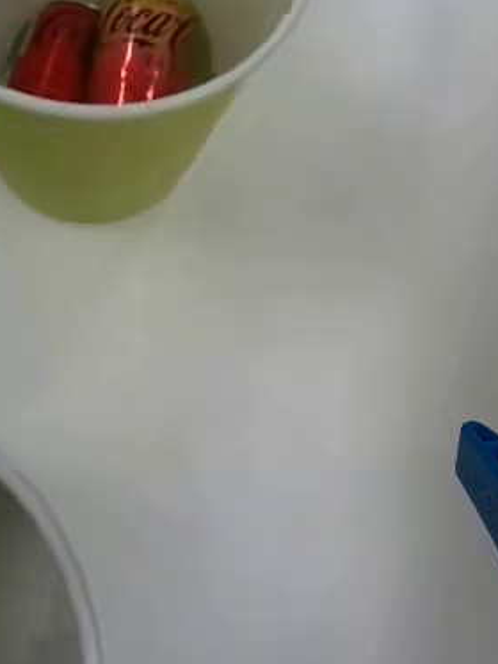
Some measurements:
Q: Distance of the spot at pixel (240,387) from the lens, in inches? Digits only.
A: 20.2
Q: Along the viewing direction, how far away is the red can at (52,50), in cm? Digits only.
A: 43.1
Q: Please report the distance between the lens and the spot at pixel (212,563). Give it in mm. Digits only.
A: 487
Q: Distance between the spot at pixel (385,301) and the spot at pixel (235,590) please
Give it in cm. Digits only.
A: 23.4
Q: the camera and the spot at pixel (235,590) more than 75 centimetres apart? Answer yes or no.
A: no
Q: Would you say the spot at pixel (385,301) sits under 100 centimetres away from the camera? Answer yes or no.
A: yes
